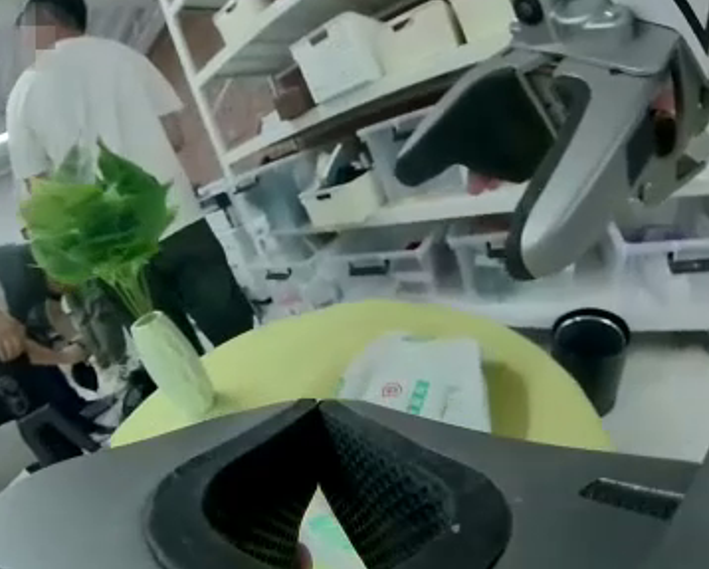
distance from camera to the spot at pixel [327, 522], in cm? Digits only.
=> 15.8
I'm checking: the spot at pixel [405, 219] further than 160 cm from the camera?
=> Nope.
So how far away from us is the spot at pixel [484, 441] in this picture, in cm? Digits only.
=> 7.4
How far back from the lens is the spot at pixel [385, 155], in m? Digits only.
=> 0.955
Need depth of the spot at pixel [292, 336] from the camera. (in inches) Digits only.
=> 16.4
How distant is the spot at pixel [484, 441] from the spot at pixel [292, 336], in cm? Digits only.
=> 36.5
